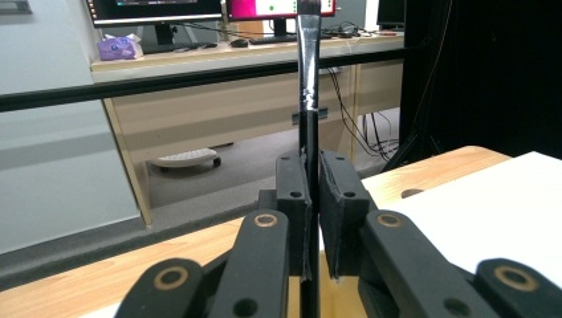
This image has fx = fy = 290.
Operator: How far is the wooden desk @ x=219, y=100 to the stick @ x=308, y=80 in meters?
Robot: Approx. 1.21 m.
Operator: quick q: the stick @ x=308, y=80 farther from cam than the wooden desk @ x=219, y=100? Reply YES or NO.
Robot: NO.
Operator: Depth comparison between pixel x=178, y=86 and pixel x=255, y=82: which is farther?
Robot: Pixel x=255, y=82.
